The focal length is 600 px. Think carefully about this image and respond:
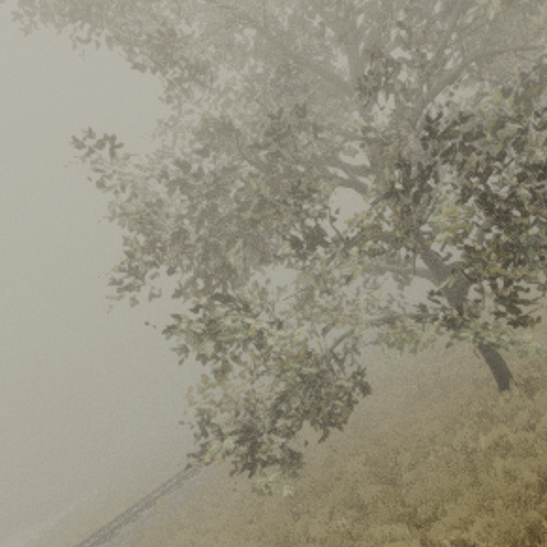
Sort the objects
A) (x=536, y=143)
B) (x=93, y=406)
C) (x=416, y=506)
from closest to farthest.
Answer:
1. (x=536, y=143)
2. (x=416, y=506)
3. (x=93, y=406)

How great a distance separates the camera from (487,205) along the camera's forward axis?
7.80 meters

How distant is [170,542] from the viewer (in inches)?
639

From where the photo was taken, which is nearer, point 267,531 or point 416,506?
point 416,506

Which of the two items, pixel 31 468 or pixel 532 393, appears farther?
pixel 31 468

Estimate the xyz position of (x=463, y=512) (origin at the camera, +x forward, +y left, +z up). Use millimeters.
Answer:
(8089, -2751, -3451)

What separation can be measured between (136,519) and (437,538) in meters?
15.7

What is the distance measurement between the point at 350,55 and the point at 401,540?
1017 cm

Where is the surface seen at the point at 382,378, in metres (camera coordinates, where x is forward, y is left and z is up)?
(25.31, -4.82, -4.64)

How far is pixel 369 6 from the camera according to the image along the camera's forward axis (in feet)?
37.7

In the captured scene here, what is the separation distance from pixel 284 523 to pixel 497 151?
29.2 feet

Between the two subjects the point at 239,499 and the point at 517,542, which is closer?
the point at 517,542

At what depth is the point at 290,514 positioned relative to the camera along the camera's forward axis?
13.3 m

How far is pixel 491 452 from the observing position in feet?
33.5

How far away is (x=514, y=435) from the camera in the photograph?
9.70 meters

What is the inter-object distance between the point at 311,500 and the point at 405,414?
477 centimetres

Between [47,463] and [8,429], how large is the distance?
6443mm

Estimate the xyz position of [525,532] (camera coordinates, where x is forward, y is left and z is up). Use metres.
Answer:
(6.98, -3.19, -3.28)

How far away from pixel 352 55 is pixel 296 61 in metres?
1.38

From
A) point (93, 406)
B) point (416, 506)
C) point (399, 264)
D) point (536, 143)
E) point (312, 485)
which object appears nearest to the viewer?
point (536, 143)

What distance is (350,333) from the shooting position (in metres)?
12.5
